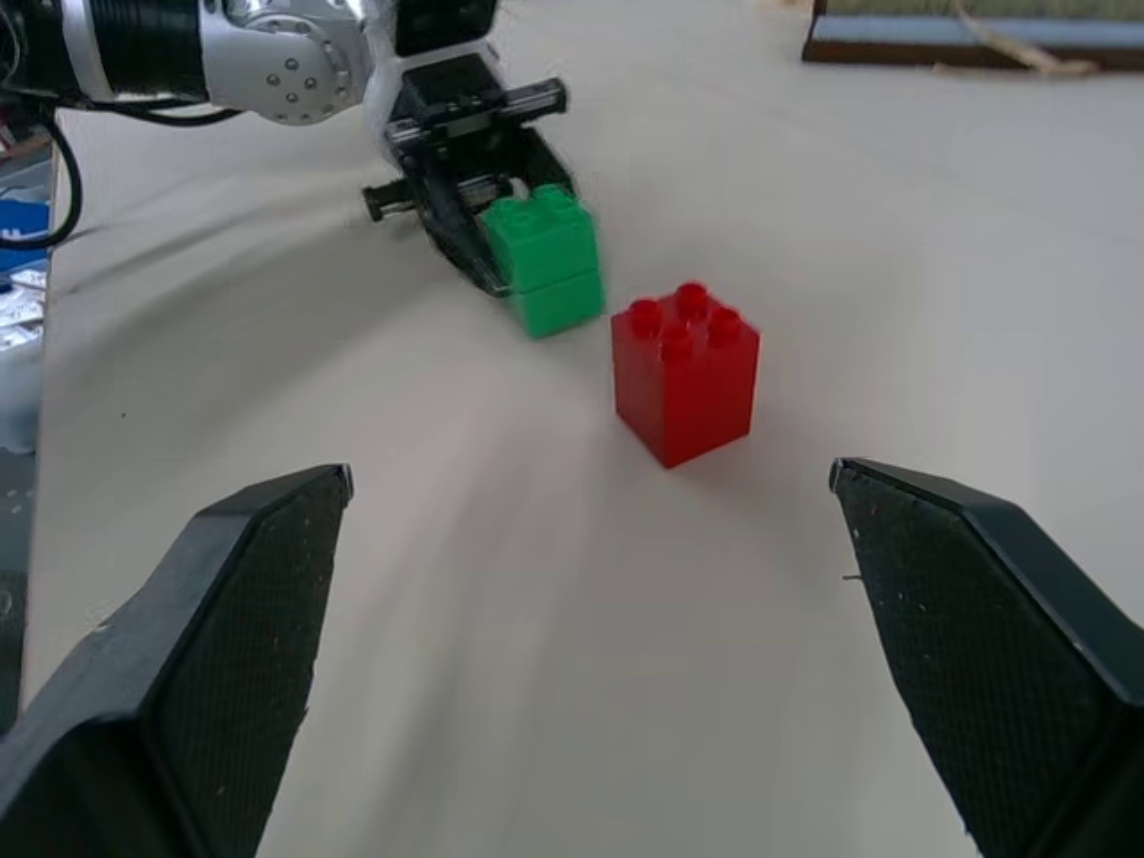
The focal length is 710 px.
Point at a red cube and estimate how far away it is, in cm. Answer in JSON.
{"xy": [683, 374], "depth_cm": 18.7}
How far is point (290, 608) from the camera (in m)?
0.080
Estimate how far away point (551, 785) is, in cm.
14.6
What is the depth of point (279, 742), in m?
0.075
